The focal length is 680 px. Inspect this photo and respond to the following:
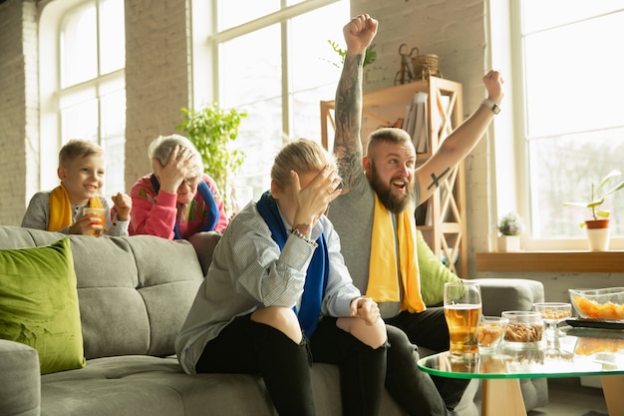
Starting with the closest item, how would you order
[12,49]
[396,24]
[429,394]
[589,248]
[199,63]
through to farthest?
[429,394] → [589,248] → [396,24] → [199,63] → [12,49]

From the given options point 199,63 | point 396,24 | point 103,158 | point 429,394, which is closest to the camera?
point 429,394

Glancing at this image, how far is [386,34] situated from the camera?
446 centimetres

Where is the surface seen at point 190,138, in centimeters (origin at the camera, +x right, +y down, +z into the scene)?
(-98, -56, 546)

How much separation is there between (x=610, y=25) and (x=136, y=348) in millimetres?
3072

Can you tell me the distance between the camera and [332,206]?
255 cm

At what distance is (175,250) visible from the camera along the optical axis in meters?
2.51

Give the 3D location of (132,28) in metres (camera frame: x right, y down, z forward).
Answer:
(-1.76, -1.76, 6.64)

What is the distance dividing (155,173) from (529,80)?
2.34 metres

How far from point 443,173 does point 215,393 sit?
1.60 m

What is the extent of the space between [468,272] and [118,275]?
239cm

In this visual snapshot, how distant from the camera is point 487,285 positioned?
271cm

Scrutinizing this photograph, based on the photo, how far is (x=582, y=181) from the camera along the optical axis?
378 cm

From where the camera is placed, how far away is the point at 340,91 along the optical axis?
256 cm

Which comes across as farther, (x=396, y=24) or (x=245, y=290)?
(x=396, y=24)

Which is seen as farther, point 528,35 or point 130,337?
point 528,35

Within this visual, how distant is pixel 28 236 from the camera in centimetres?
215

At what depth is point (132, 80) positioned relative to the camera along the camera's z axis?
6.62 metres

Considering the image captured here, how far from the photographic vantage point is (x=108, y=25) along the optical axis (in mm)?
7469

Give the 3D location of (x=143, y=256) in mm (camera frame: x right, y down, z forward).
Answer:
(-593, 172, 2379)

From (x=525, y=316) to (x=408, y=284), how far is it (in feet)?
2.80

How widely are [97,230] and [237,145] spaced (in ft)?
11.4

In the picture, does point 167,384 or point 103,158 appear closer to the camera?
point 167,384
